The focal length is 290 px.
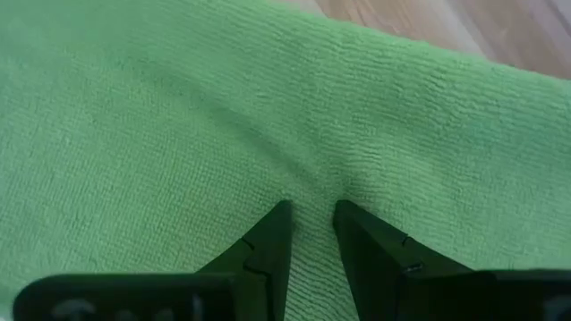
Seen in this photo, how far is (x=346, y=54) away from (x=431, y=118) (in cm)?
3.9

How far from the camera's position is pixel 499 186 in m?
0.104

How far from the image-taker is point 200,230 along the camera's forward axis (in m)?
0.109

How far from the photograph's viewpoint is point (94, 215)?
0.361ft

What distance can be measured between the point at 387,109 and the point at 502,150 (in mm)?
44

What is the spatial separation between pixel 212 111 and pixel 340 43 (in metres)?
0.055

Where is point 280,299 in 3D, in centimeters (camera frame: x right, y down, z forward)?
(-0.1, 3.5, 7.2)

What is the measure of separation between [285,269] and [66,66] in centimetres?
11.6

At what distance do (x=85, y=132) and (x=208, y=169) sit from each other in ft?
0.168

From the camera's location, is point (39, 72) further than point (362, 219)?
Yes

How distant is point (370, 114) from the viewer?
0.108 meters

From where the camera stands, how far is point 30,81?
0.114m

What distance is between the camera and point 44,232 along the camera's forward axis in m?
0.108

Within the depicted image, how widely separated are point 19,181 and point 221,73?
8.7cm

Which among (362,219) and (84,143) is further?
(84,143)

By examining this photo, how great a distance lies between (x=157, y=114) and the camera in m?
0.114

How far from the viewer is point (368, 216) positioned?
0.292 feet

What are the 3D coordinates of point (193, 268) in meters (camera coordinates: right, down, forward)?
(-0.034, 0.040, 0.108)

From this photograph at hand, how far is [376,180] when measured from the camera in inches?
4.13

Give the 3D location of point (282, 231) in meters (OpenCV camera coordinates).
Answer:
(-0.001, 0.019, 0.080)
